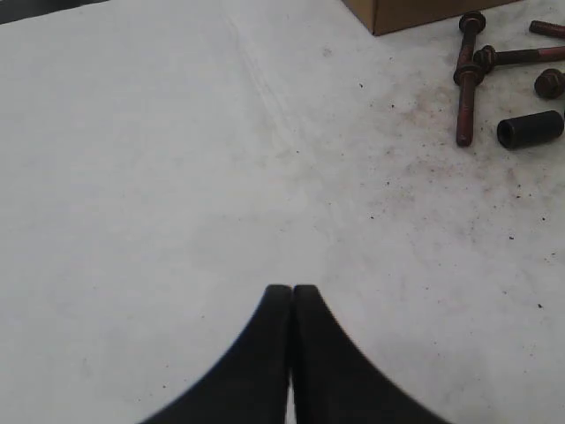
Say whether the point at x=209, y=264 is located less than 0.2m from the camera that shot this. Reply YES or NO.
NO
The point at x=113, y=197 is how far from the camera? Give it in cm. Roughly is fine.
The camera is 29cm from the point at x=113, y=197.
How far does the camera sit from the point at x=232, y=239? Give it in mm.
Depth: 254mm.
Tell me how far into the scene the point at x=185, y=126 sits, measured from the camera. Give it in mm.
I'd estimate 332mm.
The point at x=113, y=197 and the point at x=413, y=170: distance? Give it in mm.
Estimated: 195mm.
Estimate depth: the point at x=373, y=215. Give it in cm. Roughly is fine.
26cm or so.
